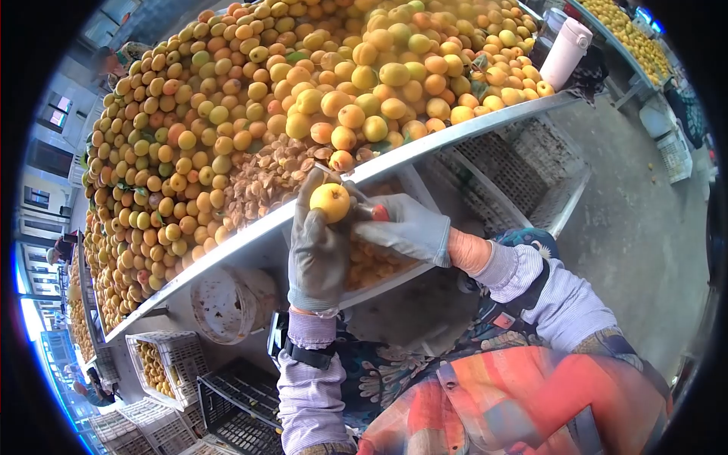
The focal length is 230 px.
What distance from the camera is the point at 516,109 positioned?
1.027 ft

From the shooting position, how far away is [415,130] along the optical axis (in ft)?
1.115

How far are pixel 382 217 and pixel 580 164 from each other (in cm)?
70.3

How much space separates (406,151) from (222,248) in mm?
361

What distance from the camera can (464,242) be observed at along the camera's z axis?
9.59 inches

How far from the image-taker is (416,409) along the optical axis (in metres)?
0.205

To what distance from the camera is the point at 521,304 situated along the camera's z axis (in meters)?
0.251

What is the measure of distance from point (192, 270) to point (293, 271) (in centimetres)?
29.5

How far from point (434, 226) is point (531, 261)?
0.434ft

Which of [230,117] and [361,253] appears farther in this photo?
[361,253]

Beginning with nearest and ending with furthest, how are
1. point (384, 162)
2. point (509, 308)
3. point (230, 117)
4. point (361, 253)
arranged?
point (509, 308) → point (384, 162) → point (230, 117) → point (361, 253)

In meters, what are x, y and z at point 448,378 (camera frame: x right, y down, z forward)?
(0.102, 0.188, 0.251)

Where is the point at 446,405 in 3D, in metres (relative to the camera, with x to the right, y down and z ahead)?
(0.091, 0.206, 0.215)

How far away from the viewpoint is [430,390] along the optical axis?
23.6 centimetres

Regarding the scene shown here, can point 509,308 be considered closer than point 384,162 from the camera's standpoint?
Yes

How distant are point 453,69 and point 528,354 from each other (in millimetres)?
457

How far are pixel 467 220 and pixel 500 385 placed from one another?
25.39 inches

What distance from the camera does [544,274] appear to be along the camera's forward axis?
0.744 feet

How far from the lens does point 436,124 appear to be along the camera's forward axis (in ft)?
1.154

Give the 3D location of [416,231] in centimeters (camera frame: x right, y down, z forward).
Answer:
(4.8, -0.4, 24.5)

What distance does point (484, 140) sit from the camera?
76.6cm

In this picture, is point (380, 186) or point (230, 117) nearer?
point (230, 117)

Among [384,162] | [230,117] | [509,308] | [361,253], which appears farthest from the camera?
[361,253]
